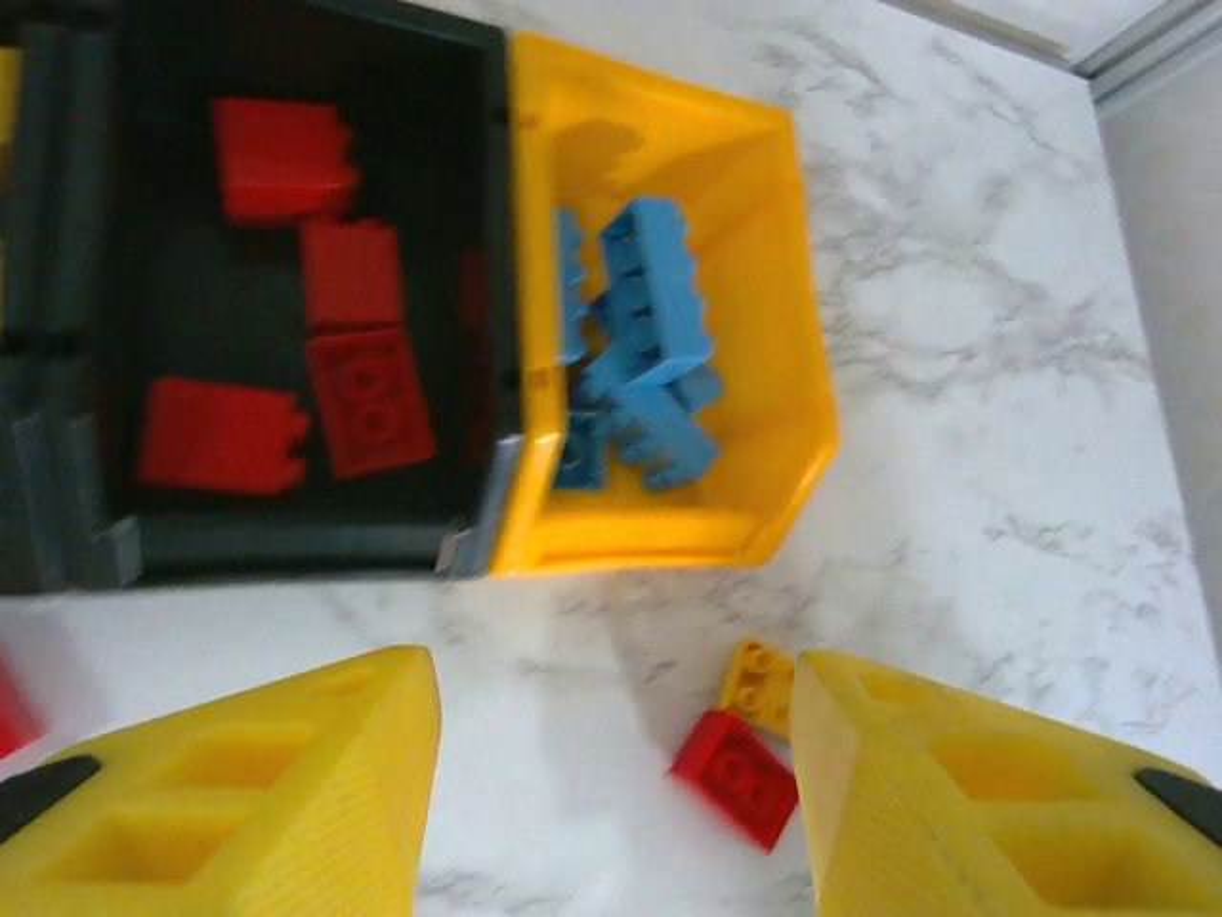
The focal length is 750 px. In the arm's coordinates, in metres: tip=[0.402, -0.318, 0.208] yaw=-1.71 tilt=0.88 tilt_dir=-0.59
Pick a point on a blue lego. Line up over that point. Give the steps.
Blue lego: at (652, 310)
Going straight down, the gripper lands at: (362, 660)
Error right in the picture ≈ 0.084 m
Error up in the picture ≈ 0.128 m
Picture right, in the arm's axes = (cos(yaw), sin(yaw)) = (cos(-1.71), sin(-1.71)) = (-0.139, -0.990)
Picture up, in the arm's axes = (-sin(yaw), cos(yaw)) = (0.990, -0.139)
Move = error right · picture right + error up · picture up = 0.084 · (-0.139, -0.990) + 0.128 · (0.990, -0.139) = (0.115, -0.101) m
Goal = tip + move = (0.402, -0.318) + (0.115, -0.101) = (0.517, -0.419) m
Length of the move = √(0.115² + (-0.101)²) = 0.153 m
Already lined up (within 0.02 m)? 0.153 ≥ 0.02, so no
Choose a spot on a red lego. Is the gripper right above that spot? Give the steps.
Red lego: at (722, 763)
Going straight down, the gripper lands at: (362, 660)
Error right in the picture ≈ 0.136 m
Error up in the picture ≈ -0.038 m
Picture right, in the arm's axes = (cos(yaw), sin(yaw)) = (cos(-1.71), sin(-1.71)) = (-0.139, -0.990)
Picture up, in the arm's axes = (-sin(yaw), cos(yaw)) = (0.990, -0.139)
Move = error right · picture right + error up · picture up = 0.136 · (-0.139, -0.990) + (-0.038) · (0.990, -0.139) = (-0.057, -0.129) m
Goal = tip + move = (0.402, -0.318) + (-0.057, -0.129) = (0.345, -0.447) m
Length of the move = √((-0.057)² + (-0.129)²) = 0.141 m
Lined up (within 0.02 m)? 0.141 ≥ 0.02, so no
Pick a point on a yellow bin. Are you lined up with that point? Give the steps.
Yellow bin: at (608, 132)
Going straight down, the gripper lands at: (362, 660)
Error right in the picture ≈ 0.066 m
Error up in the picture ≈ 0.201 m
Picture right, in the arm's axes = (cos(yaw), sin(yaw)) = (cos(-1.71), sin(-1.71)) = (-0.139, -0.990)
Picture up, in the arm's axes = (-sin(yaw), cos(yaw)) = (0.990, -0.139)
Move = error right · picture right + error up · picture up = 0.066 · (-0.139, -0.990) + 0.201 · (0.990, -0.139) = (0.190, -0.093) m
Goal = tip + move = (0.402, -0.318) + (0.190, -0.093) = (0.592, -0.411) m
Length of the move = √(0.190² + (-0.093)²) = 0.212 m
Lined up (within 0.02 m)? 0.212 ≥ 0.02, so no
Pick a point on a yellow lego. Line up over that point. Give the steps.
Yellow lego: at (757, 688)
Going straight down, the gripper lands at: (362, 660)
Error right in the picture ≈ 0.154 m
Error up in the picture ≈ -0.010 m
Picture right, in the arm's axes = (cos(yaw), sin(yaw)) = (cos(-1.71), sin(-1.71)) = (-0.139, -0.990)
Picture up, in the arm's axes = (-sin(yaw), cos(yaw)) = (0.990, -0.139)
Move = error right · picture right + error up · picture up = 0.154 · (-0.139, -0.990) + (-0.010) · (0.990, -0.139) = (-0.031, -0.151) m
Goal = tip + move = (0.402, -0.318) + (-0.031, -0.151) = (0.371, -0.469) m
Length of the move = √((-0.031)² + (-0.151)²) = 0.154 m
Already lined up (within 0.02 m)? 0.154 ≥ 0.02, so no
